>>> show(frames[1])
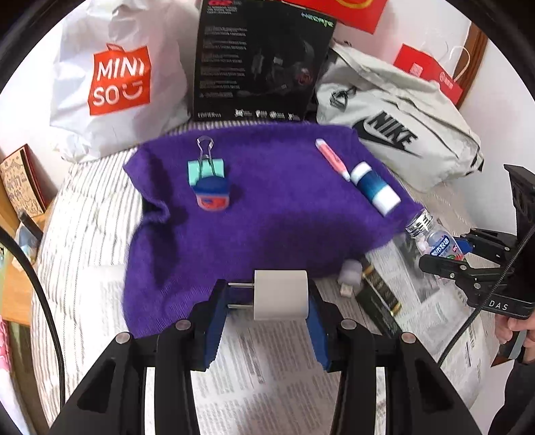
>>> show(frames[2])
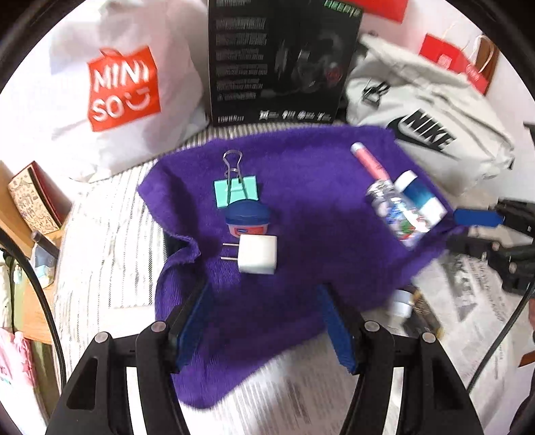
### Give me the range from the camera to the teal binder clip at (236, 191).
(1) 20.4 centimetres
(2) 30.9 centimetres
(1)

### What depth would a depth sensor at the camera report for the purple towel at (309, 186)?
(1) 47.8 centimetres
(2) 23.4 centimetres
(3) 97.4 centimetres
(2)

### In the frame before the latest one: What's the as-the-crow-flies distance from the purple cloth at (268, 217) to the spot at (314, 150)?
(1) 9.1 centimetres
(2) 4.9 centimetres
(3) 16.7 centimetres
(3)

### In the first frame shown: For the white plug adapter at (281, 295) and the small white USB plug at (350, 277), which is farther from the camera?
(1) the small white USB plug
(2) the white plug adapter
(1)

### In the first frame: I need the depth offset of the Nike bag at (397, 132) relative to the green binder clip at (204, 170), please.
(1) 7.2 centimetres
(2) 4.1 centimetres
(1)

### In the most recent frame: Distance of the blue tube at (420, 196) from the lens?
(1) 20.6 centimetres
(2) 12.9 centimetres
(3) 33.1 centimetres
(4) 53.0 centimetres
(1)

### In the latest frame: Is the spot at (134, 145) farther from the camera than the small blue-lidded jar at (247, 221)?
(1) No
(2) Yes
(2)

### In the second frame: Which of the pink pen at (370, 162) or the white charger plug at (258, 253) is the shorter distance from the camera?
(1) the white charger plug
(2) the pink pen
(1)

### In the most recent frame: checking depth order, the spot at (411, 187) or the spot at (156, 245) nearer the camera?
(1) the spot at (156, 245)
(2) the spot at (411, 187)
(1)

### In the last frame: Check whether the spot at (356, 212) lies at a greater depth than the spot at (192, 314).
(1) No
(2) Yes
(2)

